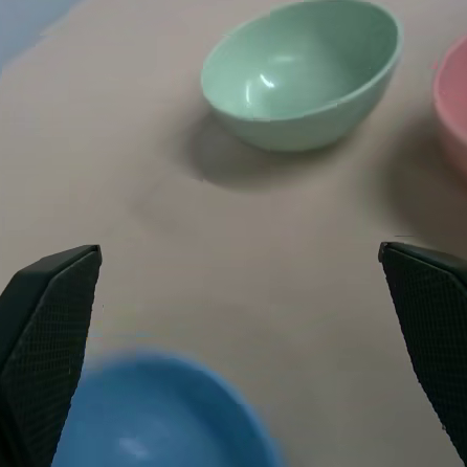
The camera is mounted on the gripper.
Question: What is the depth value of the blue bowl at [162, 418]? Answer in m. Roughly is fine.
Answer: 0.19 meters.

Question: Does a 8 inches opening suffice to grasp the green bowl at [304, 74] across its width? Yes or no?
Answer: Yes.

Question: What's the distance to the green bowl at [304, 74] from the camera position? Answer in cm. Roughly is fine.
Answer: 33 centimeters.

